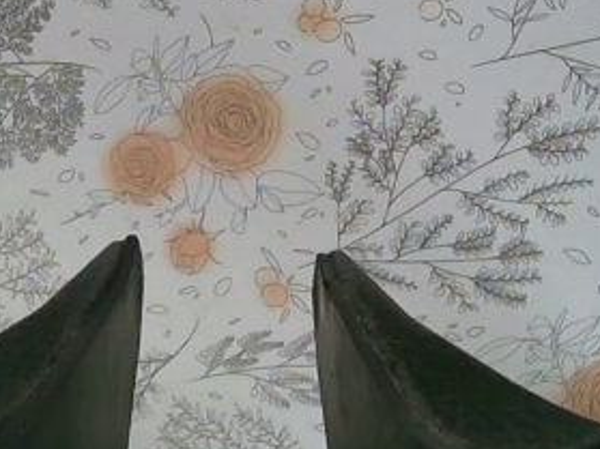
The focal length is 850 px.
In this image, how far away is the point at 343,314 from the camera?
0.112 metres

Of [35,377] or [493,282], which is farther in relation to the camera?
[493,282]

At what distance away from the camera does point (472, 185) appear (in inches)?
12.40

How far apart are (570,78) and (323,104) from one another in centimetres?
8.7

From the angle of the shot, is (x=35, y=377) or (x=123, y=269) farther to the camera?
(x=123, y=269)

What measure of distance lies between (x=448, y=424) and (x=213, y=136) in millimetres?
259

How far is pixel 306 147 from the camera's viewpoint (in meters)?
0.321

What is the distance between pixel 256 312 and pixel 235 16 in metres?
0.119

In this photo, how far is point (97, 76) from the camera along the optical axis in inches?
12.81

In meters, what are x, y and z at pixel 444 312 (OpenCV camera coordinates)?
(0.055, 0.033, 0.333)

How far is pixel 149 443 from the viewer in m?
0.377

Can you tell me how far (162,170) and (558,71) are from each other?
5.99 inches

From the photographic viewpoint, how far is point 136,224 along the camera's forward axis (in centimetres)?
34.3

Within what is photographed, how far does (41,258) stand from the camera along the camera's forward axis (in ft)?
1.169

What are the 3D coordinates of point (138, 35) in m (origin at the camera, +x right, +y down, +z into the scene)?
(-0.062, -0.073, 0.317)

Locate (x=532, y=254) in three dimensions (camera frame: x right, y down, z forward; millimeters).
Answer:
(85, 10, 320)

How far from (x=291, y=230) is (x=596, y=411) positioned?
13.4 centimetres

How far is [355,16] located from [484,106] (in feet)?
0.184

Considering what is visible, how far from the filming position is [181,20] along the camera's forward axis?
1.026 ft

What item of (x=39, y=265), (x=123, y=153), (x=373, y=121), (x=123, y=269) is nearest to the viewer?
(x=123, y=269)

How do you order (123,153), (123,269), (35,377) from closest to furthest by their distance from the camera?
(35,377) < (123,269) < (123,153)

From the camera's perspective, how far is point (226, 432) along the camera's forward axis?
368mm
